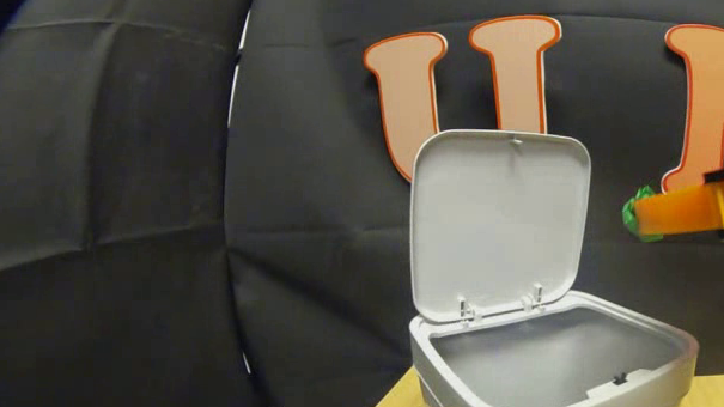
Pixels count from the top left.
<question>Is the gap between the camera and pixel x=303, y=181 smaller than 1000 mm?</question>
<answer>Yep.</answer>
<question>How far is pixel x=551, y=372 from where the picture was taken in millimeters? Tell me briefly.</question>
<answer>405 mm.</answer>
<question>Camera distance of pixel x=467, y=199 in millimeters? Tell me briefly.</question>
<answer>It's 353 mm away.</answer>
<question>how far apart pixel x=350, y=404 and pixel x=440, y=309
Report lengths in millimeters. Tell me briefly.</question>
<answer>Estimated: 574 mm.</answer>
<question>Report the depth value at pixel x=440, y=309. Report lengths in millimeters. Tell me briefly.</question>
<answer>370 mm.</answer>
